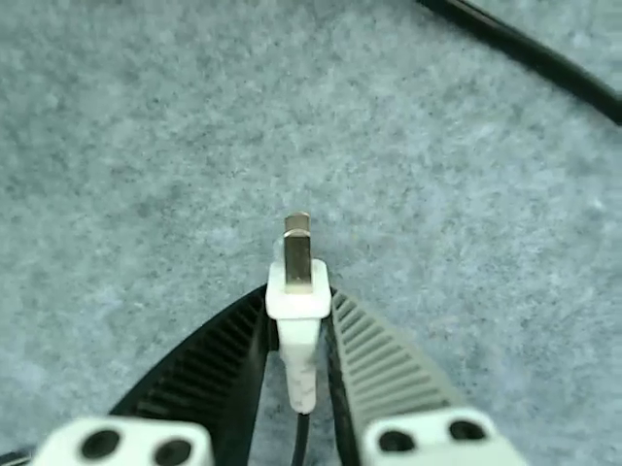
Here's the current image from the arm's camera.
Question: How much distance separates the camera from the point at column 570, row 50? Tell me briefly.
Answer: 10.5 centimeters, roughly.

Question: Under 4.9 centimeters from the camera, the white two-prong plug seen at column 296, row 296?
Answer: no

Question: Is the distance from the camera to the point at column 410, row 427 greater than the distance to the point at column 479, row 403?
Answer: no

Question: What's the depth of the point at column 402, row 164 in this frame? Tell me briefly.
Answer: Maybe 11.3 centimeters.

